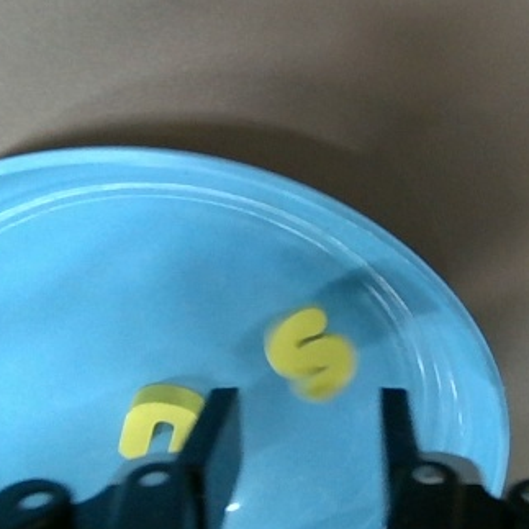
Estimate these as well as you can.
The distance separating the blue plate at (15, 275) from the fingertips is 86 millimeters.
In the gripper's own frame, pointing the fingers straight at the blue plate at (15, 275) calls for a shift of 77 millimeters to the left and 38 millimeters up.
